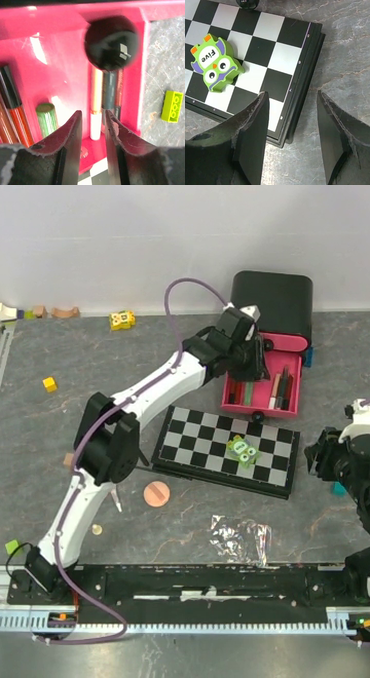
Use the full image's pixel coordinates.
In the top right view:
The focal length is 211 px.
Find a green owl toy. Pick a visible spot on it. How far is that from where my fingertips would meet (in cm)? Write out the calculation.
Where the fingertips would meet: pixel (292, 96), depth ≈ 15.0 cm
Green owl toy: pixel (213, 63), depth ≈ 26.8 cm
Forward = object depth − fingertip depth = 26.8 − 15.0 = 11.8 cm
Right of the fingertips ≈ -10.2 cm
Down from the fingertips ≈ -3.0 cm
Straight-line distance = √(forward² + right² + down²) = √(11.8² + (-10.2)² + (-3.0)²) = 15.9 cm
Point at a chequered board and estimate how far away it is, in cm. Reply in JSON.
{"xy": [274, 53], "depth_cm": 27.0}
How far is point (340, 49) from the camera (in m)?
0.288
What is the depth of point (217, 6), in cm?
30.7
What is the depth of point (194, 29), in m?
0.310
